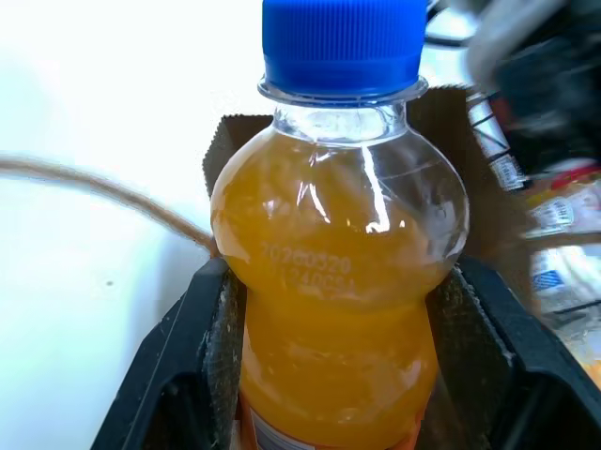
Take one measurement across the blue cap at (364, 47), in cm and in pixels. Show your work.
Real span ≈ 2.8 cm
Endpoints: (263, 47), (422, 47)
Span in pixels = 422 − 263 = 159 px
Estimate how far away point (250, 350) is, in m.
0.093
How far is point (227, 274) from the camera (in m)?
0.084
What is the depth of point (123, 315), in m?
0.191
